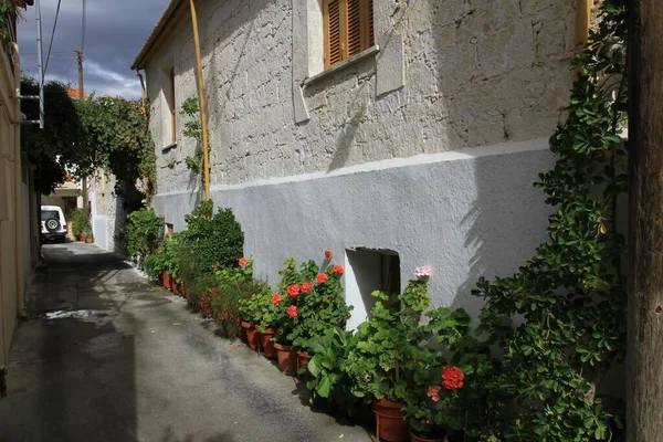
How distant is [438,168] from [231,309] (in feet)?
11.4

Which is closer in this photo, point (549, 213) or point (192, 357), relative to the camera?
point (549, 213)

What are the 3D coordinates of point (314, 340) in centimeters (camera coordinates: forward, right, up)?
(429, -14, -100)

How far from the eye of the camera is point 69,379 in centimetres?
517

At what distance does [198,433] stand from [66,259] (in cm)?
1526

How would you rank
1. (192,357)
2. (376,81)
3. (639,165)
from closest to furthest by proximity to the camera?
(639,165) → (376,81) → (192,357)

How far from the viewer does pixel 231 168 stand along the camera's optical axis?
25.8 feet

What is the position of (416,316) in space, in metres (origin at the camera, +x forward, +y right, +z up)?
(3.87, 0.64, -0.72)

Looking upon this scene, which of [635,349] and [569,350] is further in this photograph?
[569,350]

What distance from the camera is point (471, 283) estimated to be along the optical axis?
3469 mm

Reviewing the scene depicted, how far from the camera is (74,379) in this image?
5.16 meters

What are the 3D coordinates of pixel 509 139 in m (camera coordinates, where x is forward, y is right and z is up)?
(3.27, 1.13, 0.52)

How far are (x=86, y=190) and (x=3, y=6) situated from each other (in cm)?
2676

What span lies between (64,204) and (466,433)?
38.5m

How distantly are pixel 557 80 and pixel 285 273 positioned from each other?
10.9ft

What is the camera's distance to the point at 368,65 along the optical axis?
4.61 m

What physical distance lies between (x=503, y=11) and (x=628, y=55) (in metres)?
1.69

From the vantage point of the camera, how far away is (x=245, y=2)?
23.3 ft

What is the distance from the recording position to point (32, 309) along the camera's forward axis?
28.0ft

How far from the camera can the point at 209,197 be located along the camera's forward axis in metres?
8.57

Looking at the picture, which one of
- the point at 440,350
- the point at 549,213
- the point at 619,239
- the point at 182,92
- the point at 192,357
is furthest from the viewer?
the point at 182,92

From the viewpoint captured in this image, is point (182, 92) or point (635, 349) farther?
point (182, 92)

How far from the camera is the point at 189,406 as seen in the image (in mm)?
4461
